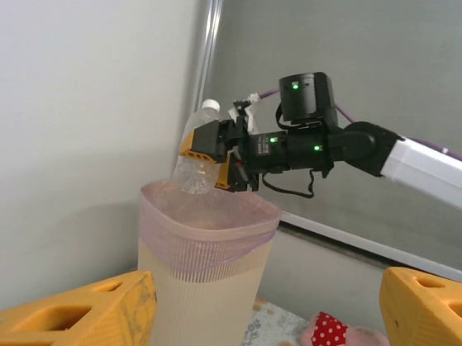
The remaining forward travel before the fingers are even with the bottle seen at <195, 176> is 36.1 cm.
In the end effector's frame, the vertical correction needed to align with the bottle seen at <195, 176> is 15.2 cm down.
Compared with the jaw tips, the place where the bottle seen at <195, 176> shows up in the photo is higher.
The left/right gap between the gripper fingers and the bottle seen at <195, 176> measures 10.4 cm to the left.
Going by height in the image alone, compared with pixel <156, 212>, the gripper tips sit lower.
